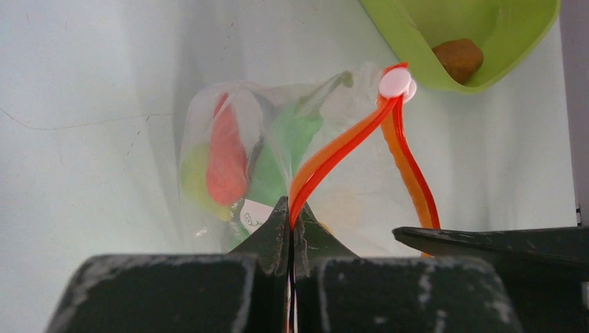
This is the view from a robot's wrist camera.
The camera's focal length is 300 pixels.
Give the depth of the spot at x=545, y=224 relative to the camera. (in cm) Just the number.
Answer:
55.1
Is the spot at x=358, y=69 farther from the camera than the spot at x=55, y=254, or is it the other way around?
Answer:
spot at x=358, y=69
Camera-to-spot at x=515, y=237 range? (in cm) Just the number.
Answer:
15.3
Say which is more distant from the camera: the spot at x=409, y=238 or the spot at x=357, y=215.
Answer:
spot at x=357, y=215
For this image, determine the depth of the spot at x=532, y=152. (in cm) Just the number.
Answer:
54.3
